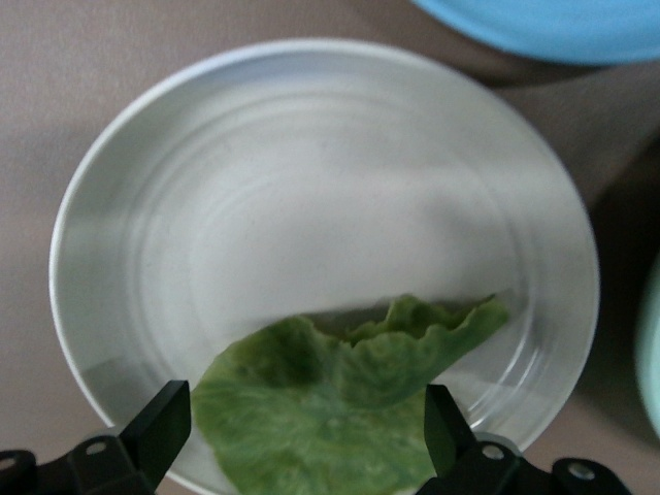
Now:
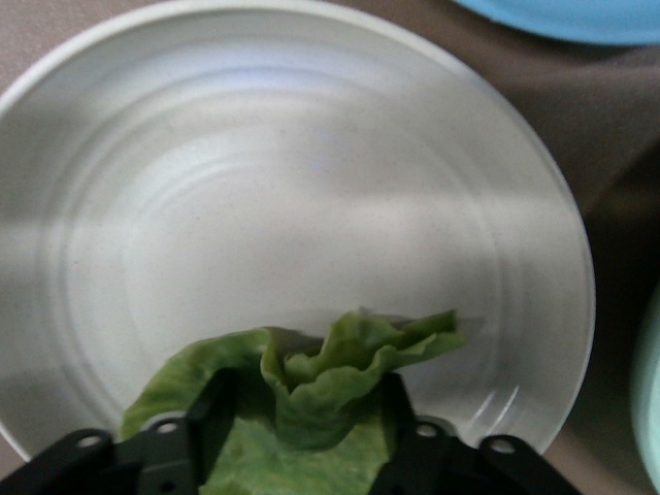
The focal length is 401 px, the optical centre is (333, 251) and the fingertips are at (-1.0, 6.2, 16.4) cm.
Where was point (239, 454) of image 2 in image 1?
[293, 425]
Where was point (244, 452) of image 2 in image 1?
[297, 423]
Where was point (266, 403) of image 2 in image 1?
[317, 379]
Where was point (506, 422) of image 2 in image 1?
[528, 384]
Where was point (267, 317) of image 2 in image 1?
[315, 304]
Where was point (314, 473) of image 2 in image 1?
[359, 440]
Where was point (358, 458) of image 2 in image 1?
[401, 425]
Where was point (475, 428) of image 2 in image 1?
[501, 391]
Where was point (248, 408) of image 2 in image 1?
[300, 386]
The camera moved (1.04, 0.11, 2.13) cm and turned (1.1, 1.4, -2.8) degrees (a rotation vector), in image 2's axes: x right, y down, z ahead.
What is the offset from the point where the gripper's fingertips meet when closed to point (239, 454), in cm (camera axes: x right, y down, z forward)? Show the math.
In image 1: (293, 425)
Lens distortion: small
Without the rotation = (293, 425) rotated by (-1.1, -1.4, 2.8) degrees = (274, 432)
Disparity in x = 274 − 239 = 35 px
Pixels from centre = 274 − 333 = -59 px
Depth = (focal length × move right − pixels from centre × move ahead) ÷ disparity = (401 × 1.04 − (-59) × 2.13) ÷ 35 = (417.04 − (-125.67)) ÷ 35 = 542.71 ÷ 35 = 15.5 cm
Right of the camera = (x − centre x) × depth ÷ focal length = (239 − 333) × 15.5 ÷ 401 = -3.6 cm
Down from the camera = (y − centre y) × depth ÷ focal length = (454 − 251) × 15.5 ÷ 401 = 7.8 cm
Offset = (right, down, depth) − fingertips = (-3.6, 7.8, 15.5) − (-1.0, 6.2, 16.4) = (-2.6, 1.6, -0.9) cm
Between the fingers? maybe
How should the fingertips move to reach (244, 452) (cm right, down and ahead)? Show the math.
In image 1: (297, 423)
Lens distortion: small
Without the rotation = (297, 423) rotated by (-1.1, -1.4, 2.8) degrees = (278, 430)
Disparity in x = 278 − 244 = 34 px
Pixels from centre = 278 − 333 = -55 px
Depth = (focal length × move right − pixels from centre × move ahead) ÷ disparity = (401 × 1.04 − (-55) × 2.13) ÷ 34 = (417.04 − (-117.15)) ÷ 34 = 534.19 ÷ 34 = 15.7 cm
Right of the camera = (x − centre x) × depth ÷ focal length = (244 − 333) × 15.7 ÷ 401 = -3.5 cm
Down from the camera = (y − centre y) × depth ÷ focal length = (452 − 251) × 15.7 ÷ 401 = 7.9 cm
Offset = (right, down, depth) − fingertips = (-3.5, 7.9, 15.7) − (-1.0, 6.2, 16.4) = (-2.5, 1.7, -0.7) cm
Between the fingers? maybe
